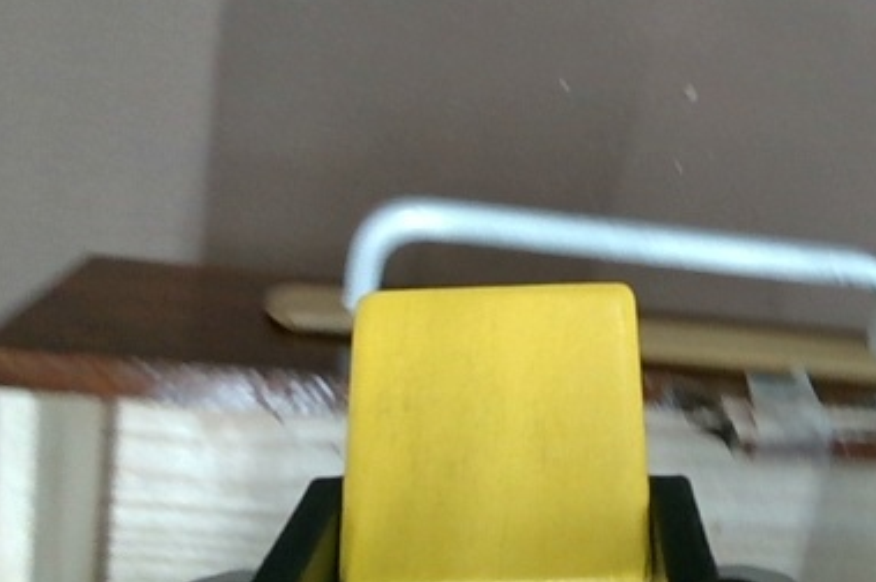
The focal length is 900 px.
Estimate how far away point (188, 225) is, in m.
0.370
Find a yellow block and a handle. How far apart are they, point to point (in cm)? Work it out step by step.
Yellow block: pixel (498, 472), depth ≈ 14.1 cm
Handle: pixel (401, 222), depth ≈ 23.7 cm
Offset across the image ≈ 4.8 cm
Depth offset = 23.7 - 14.1 = 9.6 cm
Distance = √(offset across the image² + depth offset²) = √(4.8² + 9.6²) = 10.7 cm
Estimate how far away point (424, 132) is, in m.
0.374
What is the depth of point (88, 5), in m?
0.341
